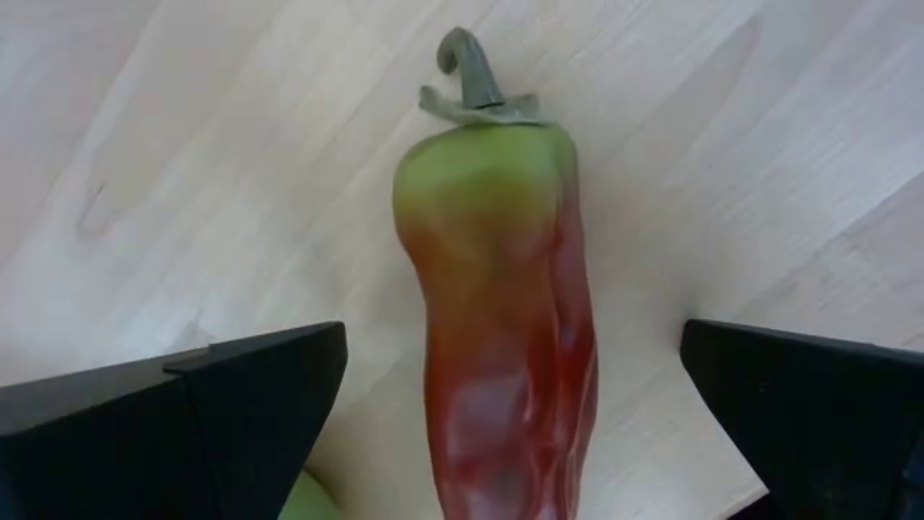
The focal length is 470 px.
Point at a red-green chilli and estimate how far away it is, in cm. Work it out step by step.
Position in the image: (497, 318)
Edges: (420, 283), (586, 266)
Apparent span = sqrt((586 - 420)**2 + (283 - 266)**2) = 167 px
Actual span ~ 3.2 cm
Depth = focal length * actual span / apparent span = 470 * 3.2 / 167 = 9.0 cm
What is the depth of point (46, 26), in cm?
9.8
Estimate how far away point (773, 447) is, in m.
0.08
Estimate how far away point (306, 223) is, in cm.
10.6
